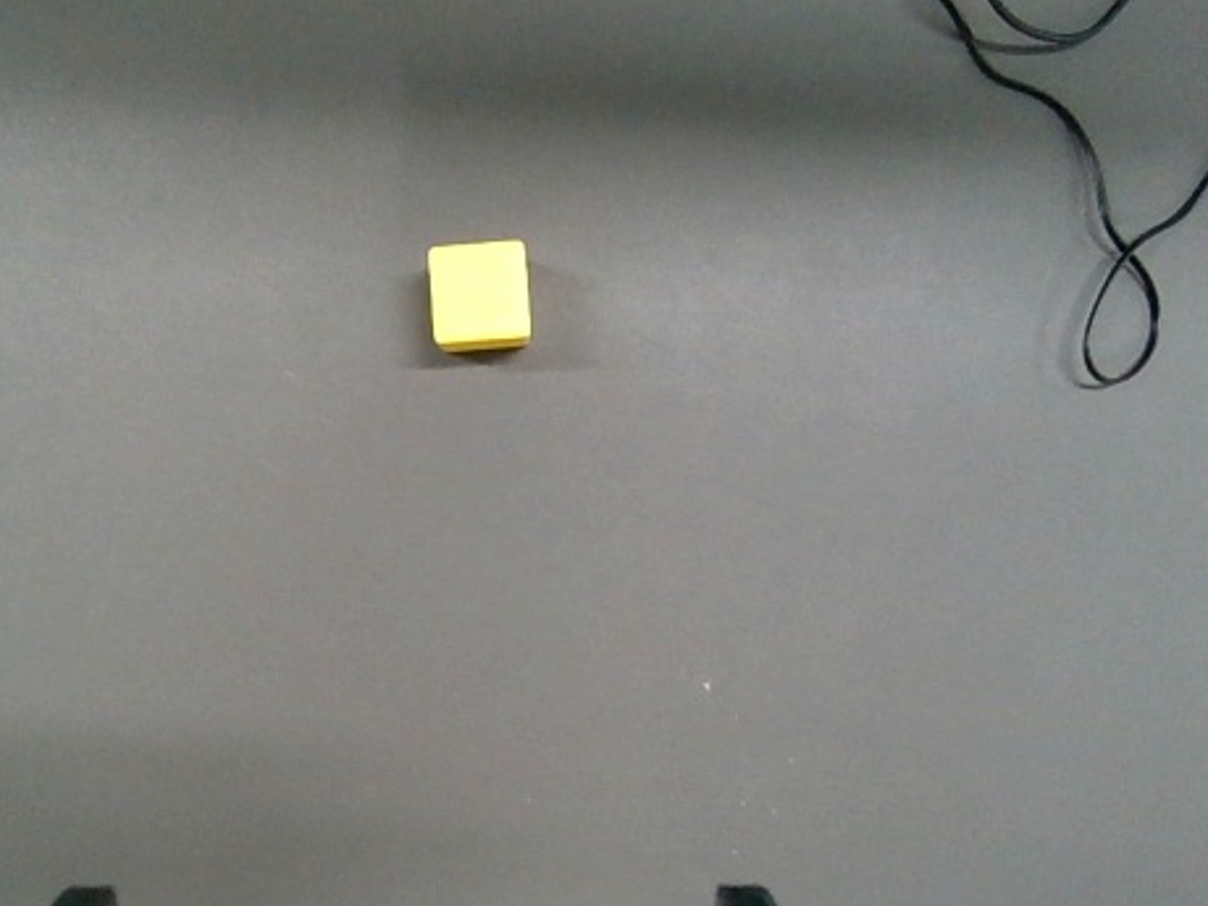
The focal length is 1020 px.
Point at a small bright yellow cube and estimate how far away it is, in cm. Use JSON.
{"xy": [476, 282], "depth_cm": 52.0}
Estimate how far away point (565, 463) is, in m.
0.58
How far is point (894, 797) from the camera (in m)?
0.59
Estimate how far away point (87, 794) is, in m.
0.61
